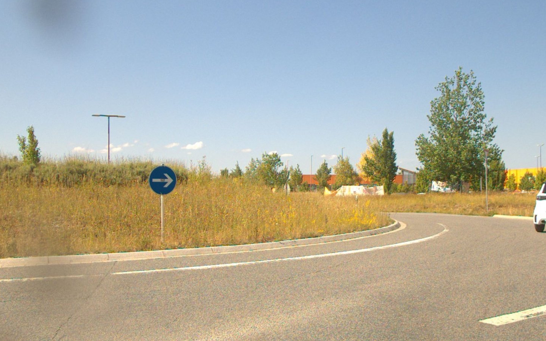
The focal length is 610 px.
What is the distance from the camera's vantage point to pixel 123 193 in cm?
1721

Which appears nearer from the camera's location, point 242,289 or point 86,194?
point 242,289

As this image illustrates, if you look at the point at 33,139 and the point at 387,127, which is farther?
the point at 387,127

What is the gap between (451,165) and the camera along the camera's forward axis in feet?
167

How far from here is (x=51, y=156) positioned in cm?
2214

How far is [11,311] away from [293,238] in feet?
24.3

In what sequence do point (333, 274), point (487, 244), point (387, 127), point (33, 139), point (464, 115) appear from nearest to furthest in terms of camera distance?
point (333, 274)
point (487, 244)
point (33, 139)
point (464, 115)
point (387, 127)

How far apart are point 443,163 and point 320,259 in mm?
41867

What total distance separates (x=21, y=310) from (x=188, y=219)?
795 centimetres

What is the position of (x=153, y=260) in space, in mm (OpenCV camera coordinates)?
(-2073, 1487, 10589)

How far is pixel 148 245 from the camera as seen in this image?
40.3 ft

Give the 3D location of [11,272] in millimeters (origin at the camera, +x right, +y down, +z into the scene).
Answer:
(-4042, 1501, 9426)

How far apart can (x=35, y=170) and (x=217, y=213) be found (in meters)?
6.12

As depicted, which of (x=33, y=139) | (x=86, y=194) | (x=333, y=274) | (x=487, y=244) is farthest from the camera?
(x=33, y=139)

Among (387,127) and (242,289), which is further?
(387,127)

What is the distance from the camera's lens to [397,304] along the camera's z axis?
7135 mm

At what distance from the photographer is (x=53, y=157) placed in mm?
17999

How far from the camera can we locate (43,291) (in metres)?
7.99

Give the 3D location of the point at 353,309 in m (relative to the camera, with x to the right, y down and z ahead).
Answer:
(0.91, 1.49, 6.82)

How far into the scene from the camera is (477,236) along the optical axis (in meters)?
15.4

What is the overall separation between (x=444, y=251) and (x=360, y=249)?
1.66 metres

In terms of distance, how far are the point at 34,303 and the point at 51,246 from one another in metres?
4.58

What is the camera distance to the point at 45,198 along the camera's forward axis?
1538 centimetres
